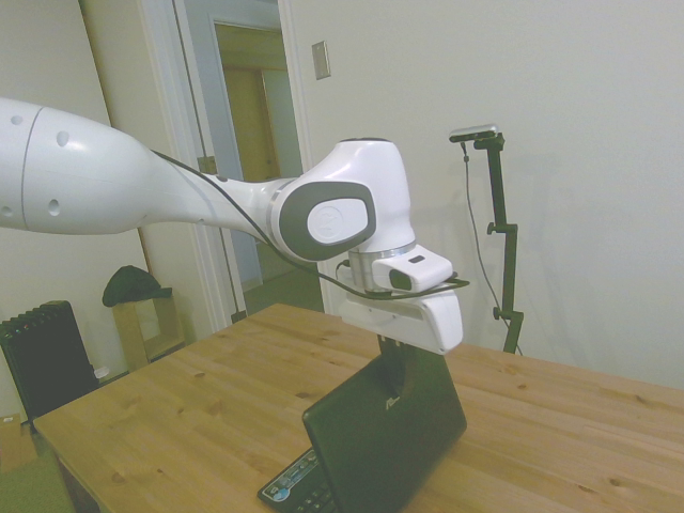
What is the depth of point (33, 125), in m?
0.340
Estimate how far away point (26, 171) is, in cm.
33.8
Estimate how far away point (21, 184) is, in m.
0.331
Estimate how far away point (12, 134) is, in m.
0.321
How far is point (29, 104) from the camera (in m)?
0.347
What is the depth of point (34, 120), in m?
0.341
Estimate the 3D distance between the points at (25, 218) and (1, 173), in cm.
4.9
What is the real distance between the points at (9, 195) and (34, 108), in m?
0.076
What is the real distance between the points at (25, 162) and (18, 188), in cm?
2.2
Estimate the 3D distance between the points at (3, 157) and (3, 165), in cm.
0.6
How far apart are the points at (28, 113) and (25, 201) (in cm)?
7.1
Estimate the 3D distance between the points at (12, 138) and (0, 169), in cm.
2.5
